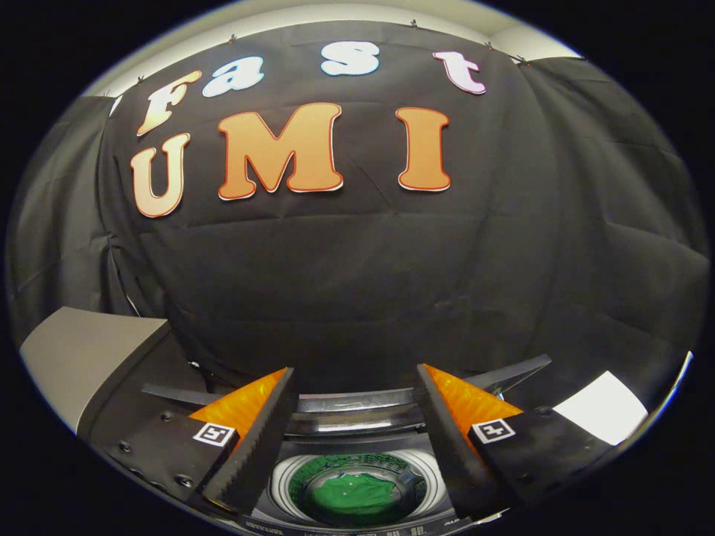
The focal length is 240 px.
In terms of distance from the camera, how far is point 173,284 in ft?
2.469

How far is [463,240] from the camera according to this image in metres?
0.720

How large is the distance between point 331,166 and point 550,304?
3.196ft

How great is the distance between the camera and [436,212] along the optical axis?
691 millimetres

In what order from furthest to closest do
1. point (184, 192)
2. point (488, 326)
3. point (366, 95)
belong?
point (488, 326)
point (184, 192)
point (366, 95)

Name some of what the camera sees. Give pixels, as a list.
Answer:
- plain white rectangle [600, 408]
- washing machine [120, 416]
- clothes [351, 497]
- glossy dark curved band [351, 412]

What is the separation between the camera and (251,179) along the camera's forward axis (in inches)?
24.96

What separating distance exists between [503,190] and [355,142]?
0.503 meters

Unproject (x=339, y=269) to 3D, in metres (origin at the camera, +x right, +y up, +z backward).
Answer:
(-0.056, -0.004, -0.741)

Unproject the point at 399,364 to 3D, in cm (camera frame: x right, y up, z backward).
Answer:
(16.5, -43.0, -87.4)

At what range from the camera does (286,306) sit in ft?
2.562

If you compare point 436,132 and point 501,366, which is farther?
point 501,366

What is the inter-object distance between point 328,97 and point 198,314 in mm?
992

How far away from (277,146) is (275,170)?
0.284 ft

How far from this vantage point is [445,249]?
730mm

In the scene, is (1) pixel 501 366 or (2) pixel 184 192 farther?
(1) pixel 501 366

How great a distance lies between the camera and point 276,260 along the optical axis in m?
0.726

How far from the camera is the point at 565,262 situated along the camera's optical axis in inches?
26.02
